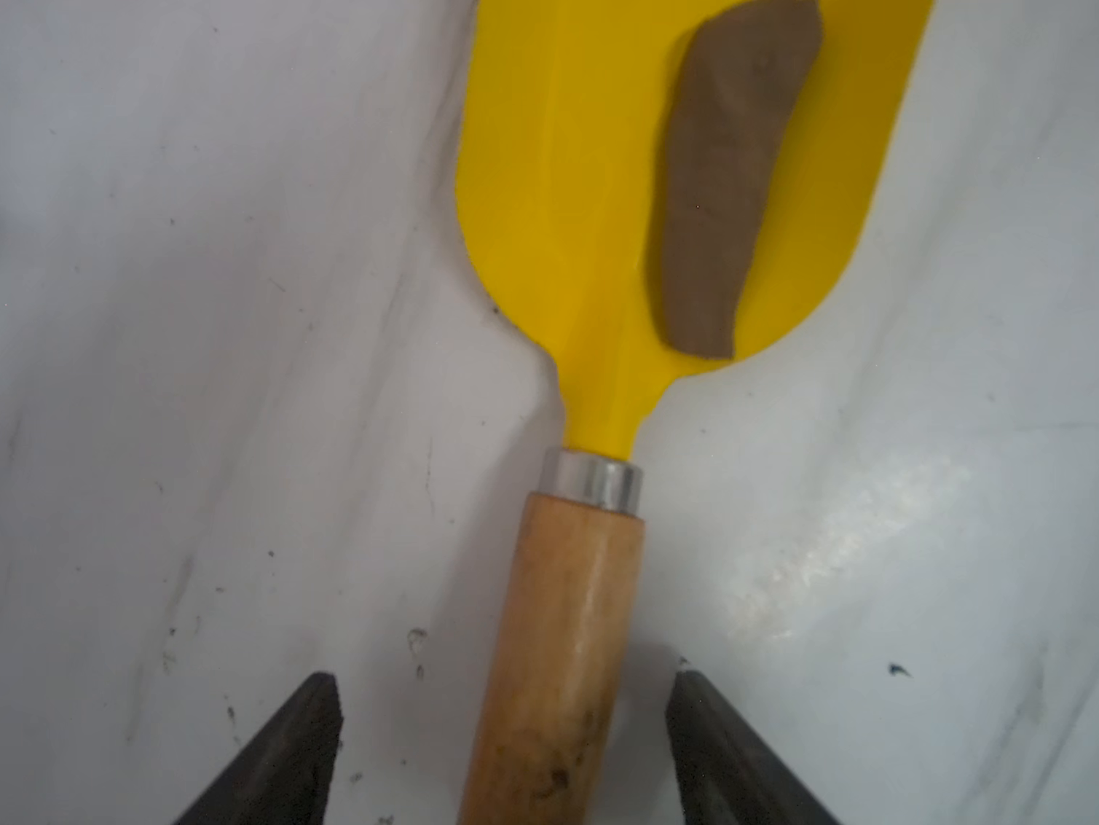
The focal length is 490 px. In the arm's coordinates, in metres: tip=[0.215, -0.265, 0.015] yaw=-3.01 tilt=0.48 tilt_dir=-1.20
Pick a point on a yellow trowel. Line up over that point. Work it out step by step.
Yellow trowel: pixel (569, 189)
Spot straight below the gripper: (506, 704)
Error right in the image: about 0.013 m
Error up in the image: about 0.088 m
Image right, in the arm's axes = (cos(yaw), sin(yaw)) = (cos(-3.01), sin(-3.01)) = (-0.991, -0.131)
Image up, in the arm's axes = (-sin(yaw), cos(yaw)) = (0.131, -0.991)
Move = error right * image right + error up * image up = 0.013 * (-0.991, -0.131) + 0.088 * (0.131, -0.991) = (-0.001, -0.089) m
New position = tip + move = (0.215, -0.265) + (-0.001, -0.089) = (0.214, -0.354) m
Distance to move = sqrt((-0.001)^2 + (-0.089)^2) = 0.089 m
Lined up to begin with (within 0.02 m)? 0.089 >= 0.02, so no
